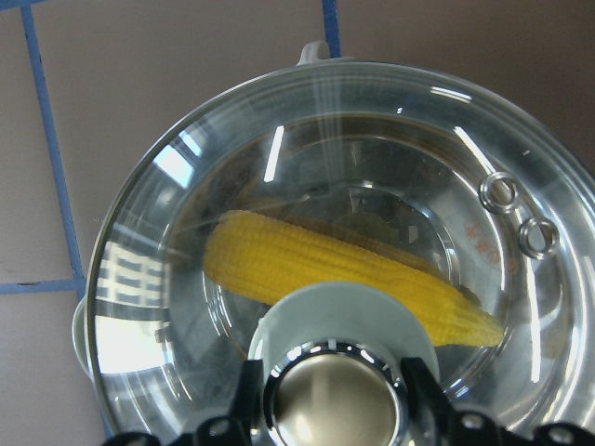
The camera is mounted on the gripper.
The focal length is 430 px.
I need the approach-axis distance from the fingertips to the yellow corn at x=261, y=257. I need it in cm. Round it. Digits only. 9
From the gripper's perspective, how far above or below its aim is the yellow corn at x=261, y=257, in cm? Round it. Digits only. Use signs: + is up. +3
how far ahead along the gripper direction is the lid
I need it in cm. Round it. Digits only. 11
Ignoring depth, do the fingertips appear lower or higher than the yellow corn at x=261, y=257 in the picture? lower
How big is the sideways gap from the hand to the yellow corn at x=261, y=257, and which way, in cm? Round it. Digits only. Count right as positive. -3
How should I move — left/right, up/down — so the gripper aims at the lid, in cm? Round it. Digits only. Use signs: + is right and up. [+0, +5]
